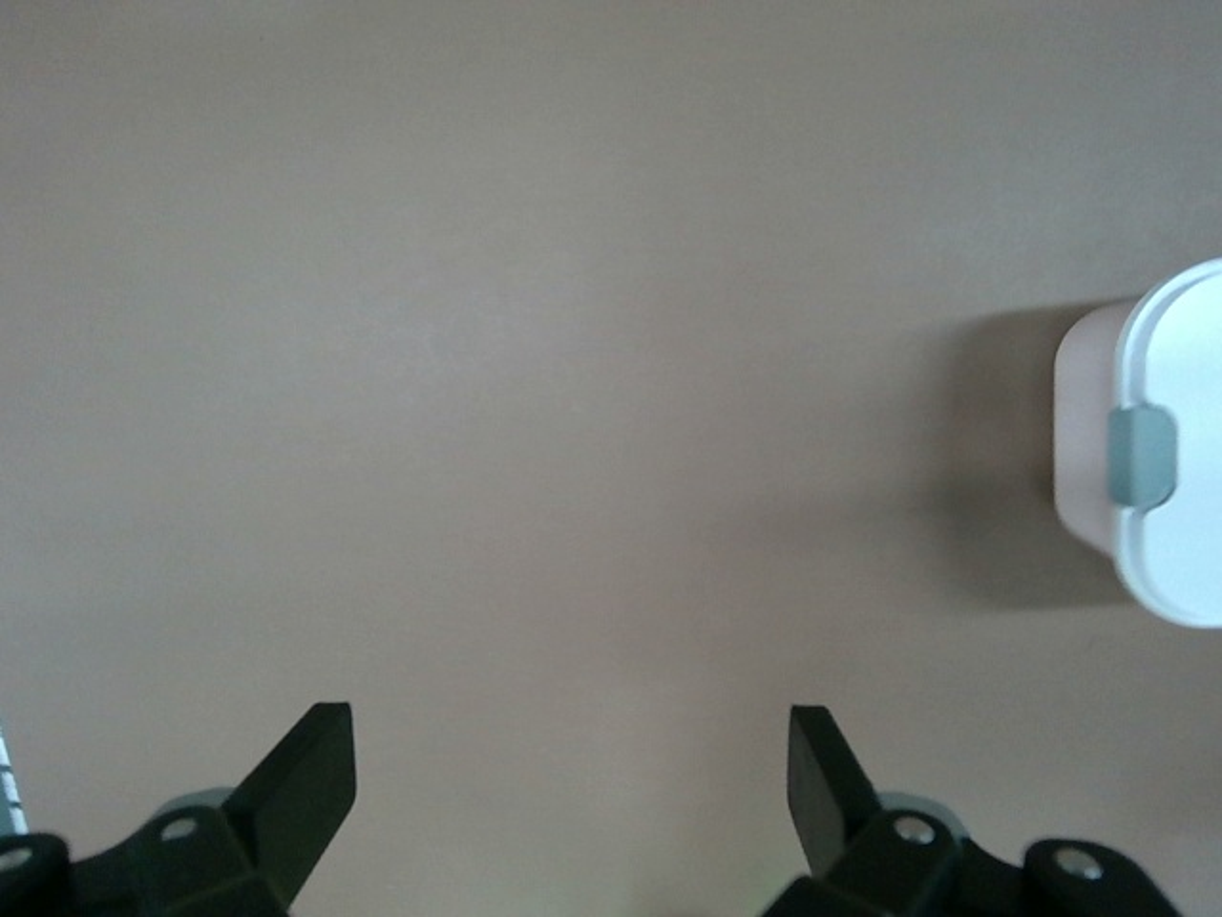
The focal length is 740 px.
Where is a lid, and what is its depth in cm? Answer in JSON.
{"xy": [1165, 430], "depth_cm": 46.5}
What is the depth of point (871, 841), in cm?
10.5
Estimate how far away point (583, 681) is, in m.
0.679
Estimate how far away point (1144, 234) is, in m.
0.594
